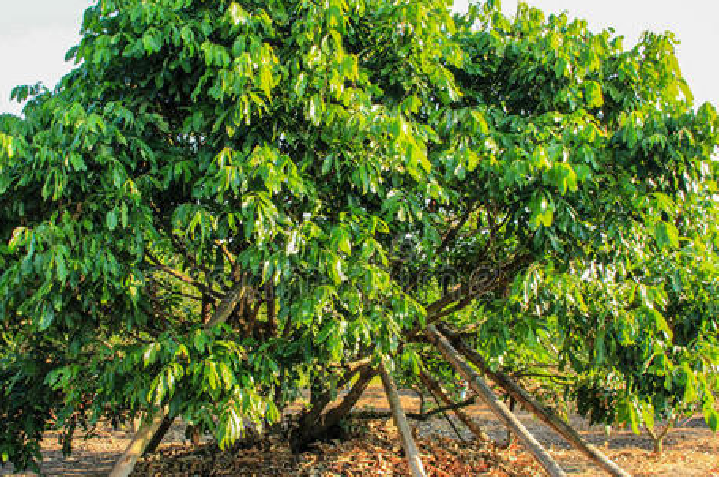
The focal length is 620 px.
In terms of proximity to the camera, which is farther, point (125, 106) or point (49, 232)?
point (125, 106)

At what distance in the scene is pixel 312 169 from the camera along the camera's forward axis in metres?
5.11

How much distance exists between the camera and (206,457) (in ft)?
22.8

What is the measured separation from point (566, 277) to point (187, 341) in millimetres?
2852

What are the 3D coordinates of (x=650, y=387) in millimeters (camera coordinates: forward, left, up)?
(5099, -2358, -1218)

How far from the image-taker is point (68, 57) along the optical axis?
5.05 metres

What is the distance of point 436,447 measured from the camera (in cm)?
719

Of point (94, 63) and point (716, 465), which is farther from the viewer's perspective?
point (716, 465)

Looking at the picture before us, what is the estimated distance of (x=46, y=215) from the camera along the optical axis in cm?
438

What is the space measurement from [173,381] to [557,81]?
4.22 m

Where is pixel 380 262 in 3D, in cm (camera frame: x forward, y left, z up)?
(530, -17, -21)

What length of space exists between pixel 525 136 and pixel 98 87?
3.42 meters

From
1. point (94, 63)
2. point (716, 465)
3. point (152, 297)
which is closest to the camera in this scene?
point (94, 63)

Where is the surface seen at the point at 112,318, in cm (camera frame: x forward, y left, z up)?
(468, 191, -62)

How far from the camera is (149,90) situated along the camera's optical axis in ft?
16.5

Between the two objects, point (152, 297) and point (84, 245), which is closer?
point (84, 245)

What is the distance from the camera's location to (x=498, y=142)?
5.34 m

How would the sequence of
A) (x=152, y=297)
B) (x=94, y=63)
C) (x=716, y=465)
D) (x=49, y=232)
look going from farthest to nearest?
1. (x=716, y=465)
2. (x=152, y=297)
3. (x=94, y=63)
4. (x=49, y=232)

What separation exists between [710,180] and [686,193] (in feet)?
0.65

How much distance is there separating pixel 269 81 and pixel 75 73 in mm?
2082

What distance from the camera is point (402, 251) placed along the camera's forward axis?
5663mm

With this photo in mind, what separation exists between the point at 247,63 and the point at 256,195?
892 mm

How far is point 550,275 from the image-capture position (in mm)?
4755
